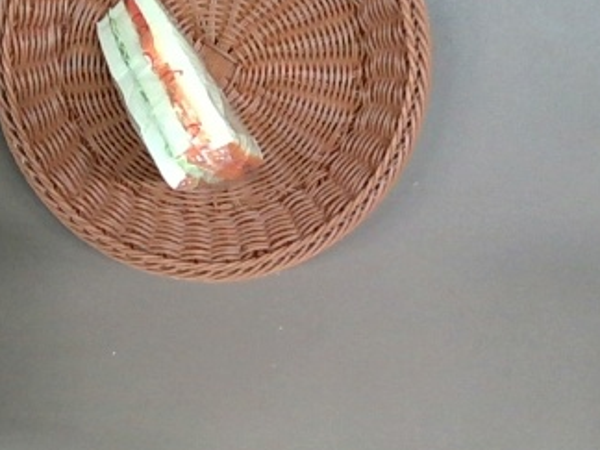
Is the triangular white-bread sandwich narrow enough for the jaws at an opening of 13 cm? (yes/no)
yes

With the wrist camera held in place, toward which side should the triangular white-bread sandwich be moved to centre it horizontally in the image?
right

